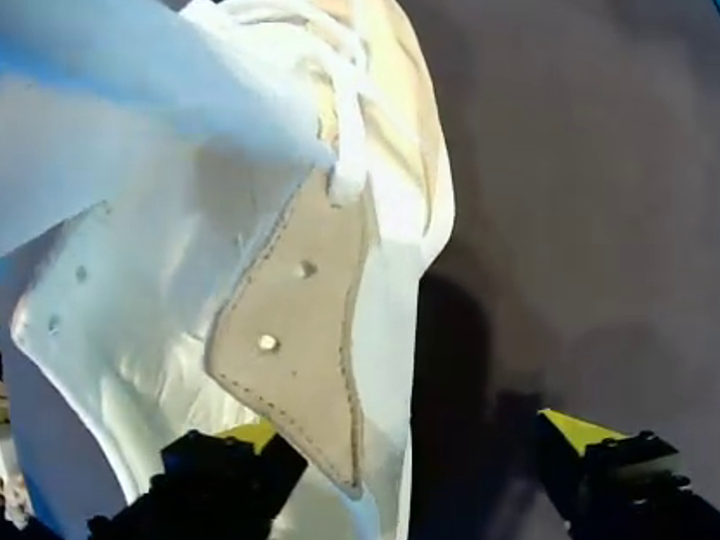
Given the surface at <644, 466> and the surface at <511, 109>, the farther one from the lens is the surface at <511, 109>.
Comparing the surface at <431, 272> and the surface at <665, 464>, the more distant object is the surface at <431, 272>.
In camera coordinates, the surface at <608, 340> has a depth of 14.1 cm.
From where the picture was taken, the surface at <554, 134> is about 15.6 cm away.
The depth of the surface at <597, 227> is 14.8 cm.
